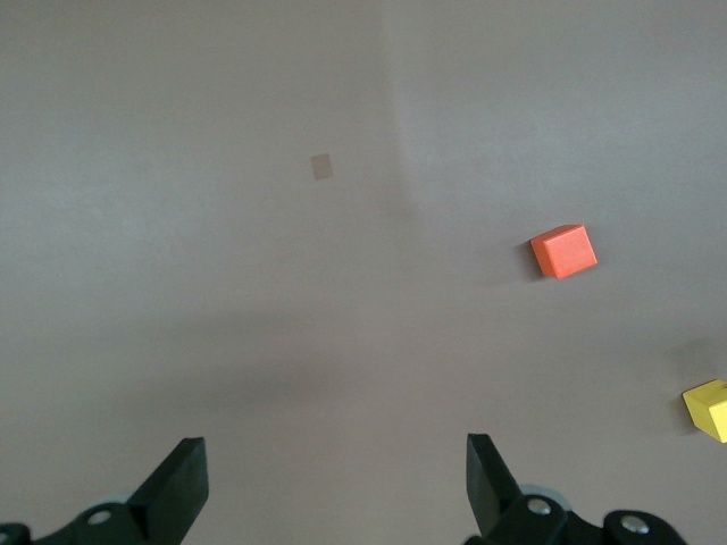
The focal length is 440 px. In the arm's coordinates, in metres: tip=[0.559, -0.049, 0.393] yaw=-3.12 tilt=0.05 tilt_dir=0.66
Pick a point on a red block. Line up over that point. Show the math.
Red block: pixel (563, 250)
Spot straight below the gripper: (372, 288)
Gap right in the picture ≈ 0.224 m
Gap up in the picture ≈ 0.047 m
Picture right, in the arm's axes = (cos(yaw), sin(yaw)) = (cos(-3.12), sin(-3.12)) = (-1.000, -0.022)
Picture up, in the arm's axes = (-sin(yaw), cos(yaw)) = (0.022, -1.000)
Move = gap right · picture right + gap up · picture up = 0.224 · (-1.000, -0.022) + 0.047 · (0.022, -1.000) = (-0.223, -0.052) m
Target = tip + move = (0.559, -0.049) + (-0.223, -0.052) = (0.336, -0.101) m
Length of the move = √((-0.223)² + (-0.052)²) = 0.229 m
Lined up already (within 0.02 m)? 0.229 ≥ 0.02, so no
